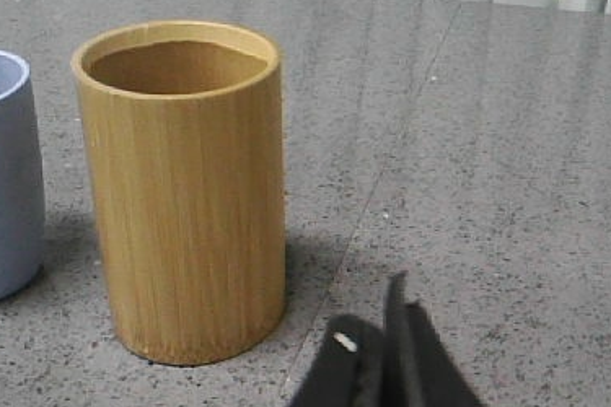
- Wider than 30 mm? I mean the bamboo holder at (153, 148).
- Yes.
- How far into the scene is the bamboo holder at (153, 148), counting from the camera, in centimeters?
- It's 29.8 cm away.
